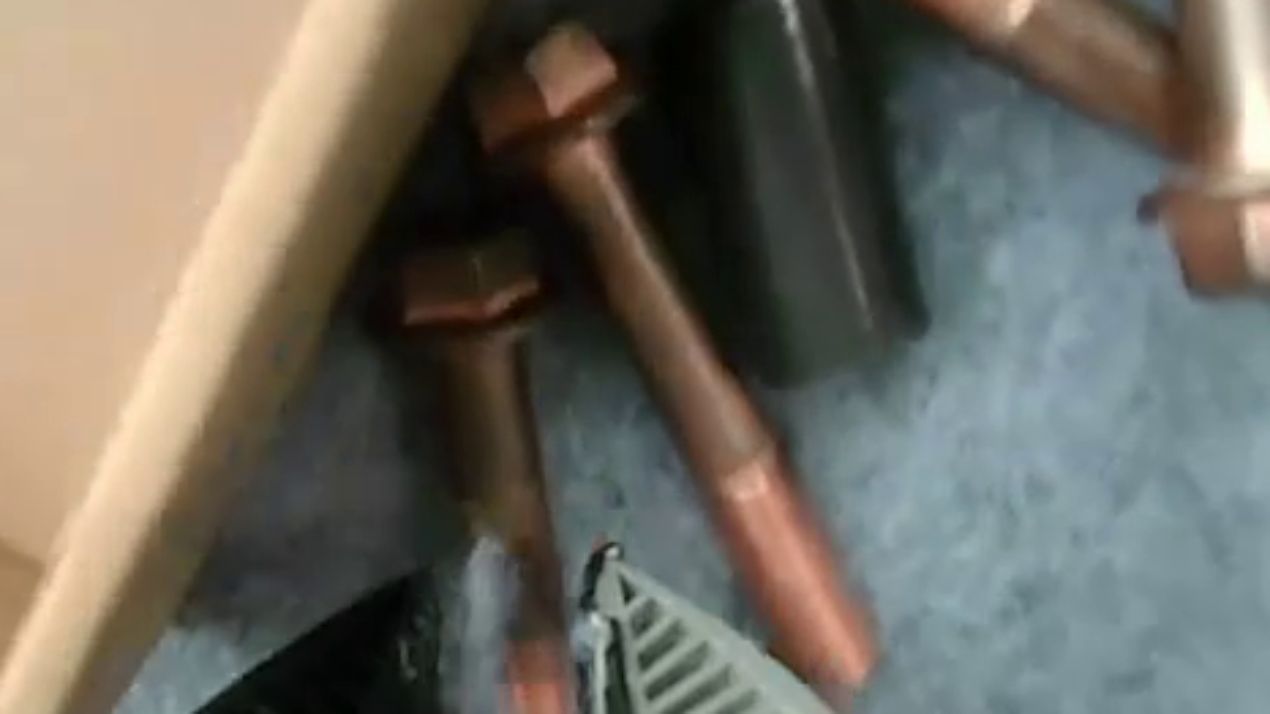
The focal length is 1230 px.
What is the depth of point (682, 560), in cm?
13.8
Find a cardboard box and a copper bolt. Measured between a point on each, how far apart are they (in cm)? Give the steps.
Cardboard box: pixel (42, 69), depth ≈ 12.7 cm
Copper bolt: pixel (549, 110), depth ≈ 11.1 cm
Offset in the image plane ≈ 5.2 cm
Depth offset = 12.7 − 11.1 = 1.6 cm
Distance = √(offset in the image plane² + depth offset²) = √(5.2² + 1.6²) = 5.4 cm
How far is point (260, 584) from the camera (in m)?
0.14
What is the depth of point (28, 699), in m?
0.08
